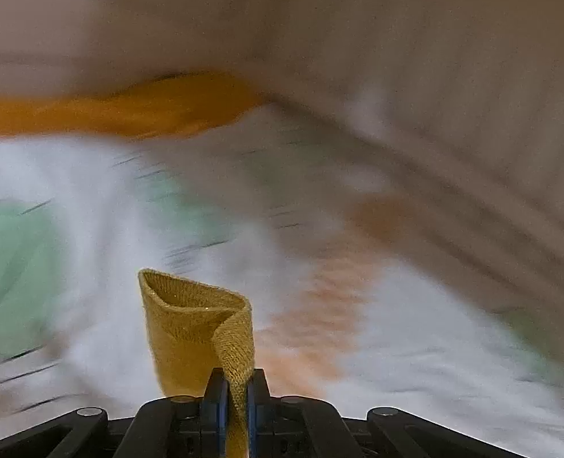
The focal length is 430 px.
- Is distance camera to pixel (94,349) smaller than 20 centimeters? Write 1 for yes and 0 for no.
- 0
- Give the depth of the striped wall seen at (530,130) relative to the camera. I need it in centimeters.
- 94.1 centimeters
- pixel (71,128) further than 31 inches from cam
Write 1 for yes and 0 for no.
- 0
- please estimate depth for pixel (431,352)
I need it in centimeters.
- 55.2 centimeters
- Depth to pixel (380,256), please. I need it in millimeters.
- 733 millimeters
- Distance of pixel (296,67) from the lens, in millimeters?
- 1077 millimeters
